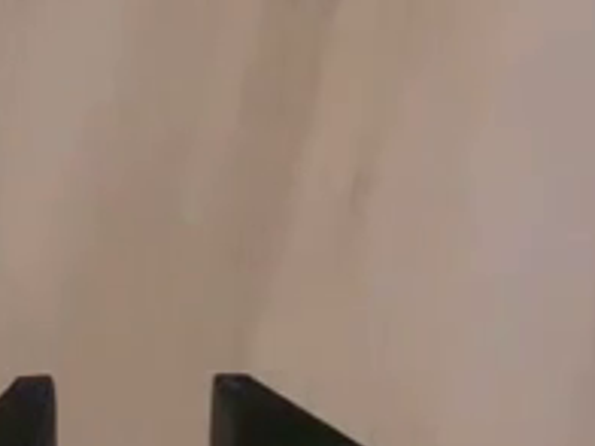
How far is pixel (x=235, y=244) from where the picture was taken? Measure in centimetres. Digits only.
19.7

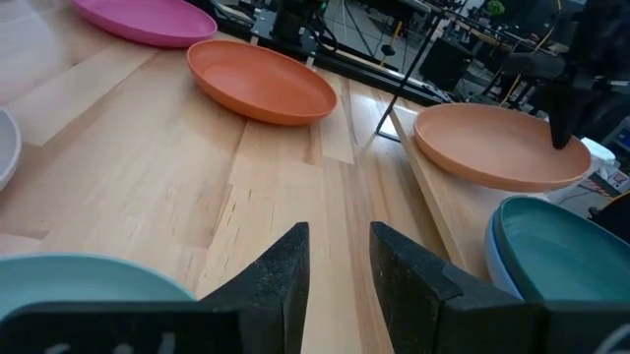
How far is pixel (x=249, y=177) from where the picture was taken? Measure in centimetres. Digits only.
29.1

